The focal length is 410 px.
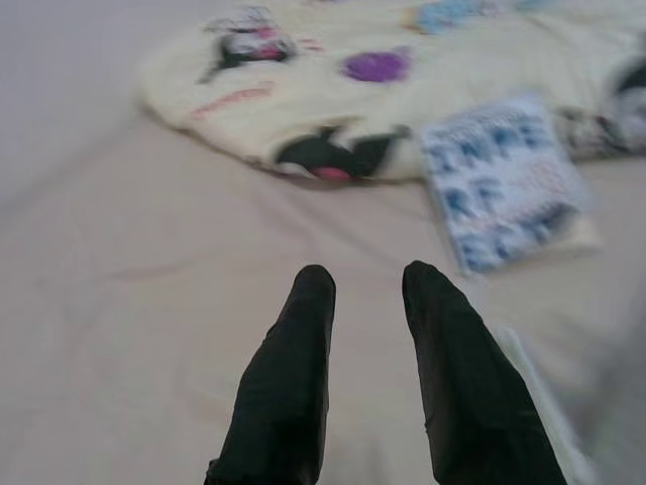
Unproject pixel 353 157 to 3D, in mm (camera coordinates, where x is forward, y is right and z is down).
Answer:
(518, 36, -105)

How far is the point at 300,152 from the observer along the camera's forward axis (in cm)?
55.1

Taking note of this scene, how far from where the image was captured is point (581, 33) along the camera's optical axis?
0.515m

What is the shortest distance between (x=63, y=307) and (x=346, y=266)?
14.92 inches

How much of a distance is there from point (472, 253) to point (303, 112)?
32.2cm

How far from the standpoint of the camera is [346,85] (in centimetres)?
63.5

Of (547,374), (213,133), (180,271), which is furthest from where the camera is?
(213,133)

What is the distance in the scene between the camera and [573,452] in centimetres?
32.5

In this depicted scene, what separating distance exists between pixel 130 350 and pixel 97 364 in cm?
4.0

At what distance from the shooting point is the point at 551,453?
5.8 cm

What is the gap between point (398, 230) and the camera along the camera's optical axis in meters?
0.501

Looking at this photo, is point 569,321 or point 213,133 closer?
point 569,321

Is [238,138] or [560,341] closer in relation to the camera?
[560,341]

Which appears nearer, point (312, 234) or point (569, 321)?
point (569, 321)

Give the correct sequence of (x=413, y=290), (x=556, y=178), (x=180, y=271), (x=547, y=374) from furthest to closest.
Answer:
(x=180, y=271), (x=556, y=178), (x=547, y=374), (x=413, y=290)

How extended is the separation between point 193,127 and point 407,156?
1.257ft

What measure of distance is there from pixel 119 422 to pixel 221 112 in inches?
18.66

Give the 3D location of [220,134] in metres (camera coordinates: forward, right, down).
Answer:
(0.652, -0.164, -0.167)

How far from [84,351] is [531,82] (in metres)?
0.628

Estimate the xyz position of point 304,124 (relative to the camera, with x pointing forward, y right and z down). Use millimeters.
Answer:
(582, -29, -163)

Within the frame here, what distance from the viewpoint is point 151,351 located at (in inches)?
18.57

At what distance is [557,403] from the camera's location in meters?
0.355

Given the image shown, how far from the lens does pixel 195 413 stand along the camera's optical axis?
0.413 metres
